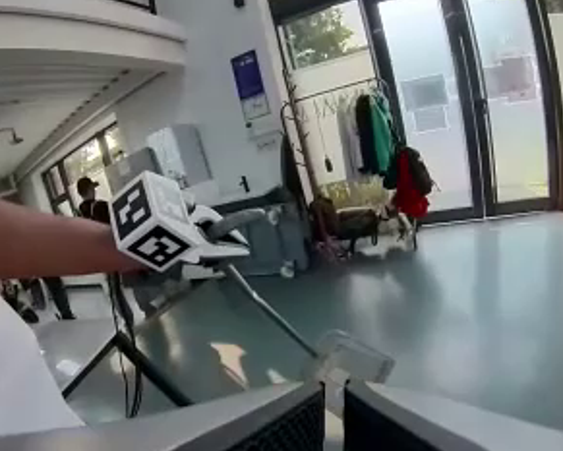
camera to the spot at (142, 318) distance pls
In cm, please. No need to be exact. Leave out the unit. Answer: 258
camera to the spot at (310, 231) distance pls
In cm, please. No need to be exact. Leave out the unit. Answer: 269
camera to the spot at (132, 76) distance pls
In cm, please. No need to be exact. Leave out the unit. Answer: 313
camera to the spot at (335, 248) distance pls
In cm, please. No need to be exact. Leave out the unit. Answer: 258
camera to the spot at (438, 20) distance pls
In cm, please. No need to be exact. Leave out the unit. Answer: 210
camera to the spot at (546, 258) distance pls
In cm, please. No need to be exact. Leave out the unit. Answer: 151
